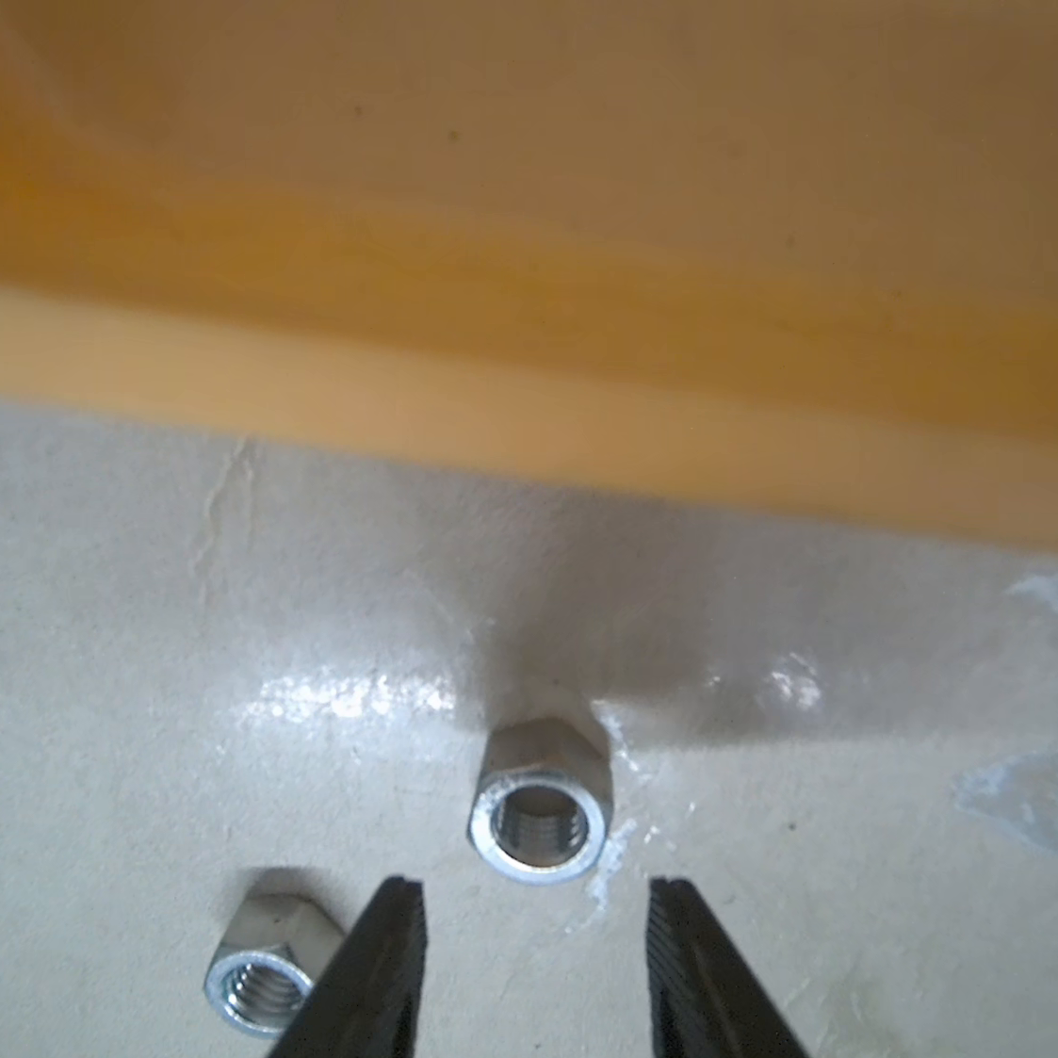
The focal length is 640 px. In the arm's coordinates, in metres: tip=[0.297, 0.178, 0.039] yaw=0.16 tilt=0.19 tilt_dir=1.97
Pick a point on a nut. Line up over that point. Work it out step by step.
Nut: pixel (539, 817)
Spot straight below the gripper: (545, 814)
Error right in the picture ≈ -0.001 m
Error up in the picture ≈ -0.002 m
Picture right, in the arm's axes = (cos(yaw), sin(yaw)) = (cos(0.16), sin(0.16)) = (0.987, 0.159)
Picture up, in the arm's axes = (-sin(yaw), cos(yaw)) = (-0.159, 0.987)
Move = error right × picture right + error up × picture up = -0.001 × (0.987, 0.159) + (-0.002) × (-0.159, 0.987) = (-0.001, -0.002) m
Target = tip + move = (0.297, 0.178) + (-0.001, -0.002) = (0.296, 0.176) m
Distance to move = √((-0.001)² + (-0.002)²) = 0.002 m
Lined up before moving (within 0.02 m)? 0.002 < 0.02, so yes
